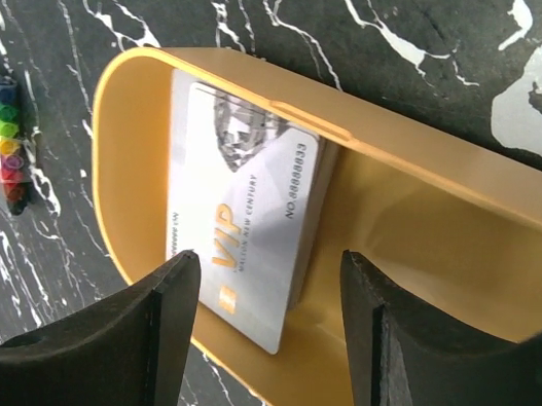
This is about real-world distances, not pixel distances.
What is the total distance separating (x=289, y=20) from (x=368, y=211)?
0.236 feet

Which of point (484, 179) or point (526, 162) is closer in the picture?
point (484, 179)

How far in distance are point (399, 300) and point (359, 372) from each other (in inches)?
1.21

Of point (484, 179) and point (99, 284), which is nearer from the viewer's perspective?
point (484, 179)

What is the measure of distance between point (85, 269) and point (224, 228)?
0.653ft

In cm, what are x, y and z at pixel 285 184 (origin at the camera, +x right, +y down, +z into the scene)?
(0.5, -0.6, 13.9)

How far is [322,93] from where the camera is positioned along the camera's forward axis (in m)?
0.135

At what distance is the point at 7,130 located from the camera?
1.033ft

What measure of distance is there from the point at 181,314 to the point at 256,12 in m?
0.109

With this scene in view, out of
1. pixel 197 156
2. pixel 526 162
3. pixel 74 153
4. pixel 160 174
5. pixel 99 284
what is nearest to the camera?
pixel 526 162

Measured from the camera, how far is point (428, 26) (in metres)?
0.126

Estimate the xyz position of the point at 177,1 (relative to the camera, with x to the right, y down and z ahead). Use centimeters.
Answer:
(-3.9, -8.4, 18.9)

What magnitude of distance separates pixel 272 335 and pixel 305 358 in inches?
0.73

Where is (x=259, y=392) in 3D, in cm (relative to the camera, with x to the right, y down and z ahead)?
(-0.4, 6.6, 15.4)

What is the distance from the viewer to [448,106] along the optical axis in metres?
0.128

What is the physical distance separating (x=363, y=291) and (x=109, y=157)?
120 millimetres

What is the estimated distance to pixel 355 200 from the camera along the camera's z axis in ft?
0.504

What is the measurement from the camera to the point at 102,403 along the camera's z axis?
0.074 metres

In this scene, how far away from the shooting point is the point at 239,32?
6.75 inches

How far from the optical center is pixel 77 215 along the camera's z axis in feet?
0.998

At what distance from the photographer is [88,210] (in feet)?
0.959

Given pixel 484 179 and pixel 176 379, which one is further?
pixel 176 379

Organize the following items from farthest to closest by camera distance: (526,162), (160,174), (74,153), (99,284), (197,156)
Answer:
(99,284), (74,153), (160,174), (197,156), (526,162)
